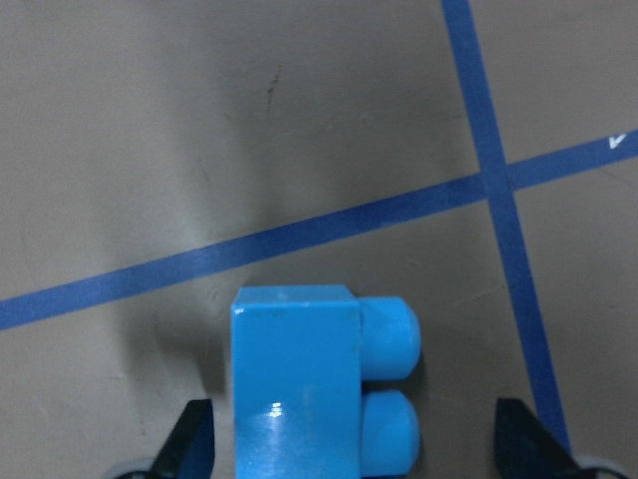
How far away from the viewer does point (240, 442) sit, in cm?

13.5

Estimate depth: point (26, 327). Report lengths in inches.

6.3

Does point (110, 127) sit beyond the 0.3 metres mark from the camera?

No.

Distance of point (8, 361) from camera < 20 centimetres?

Yes.

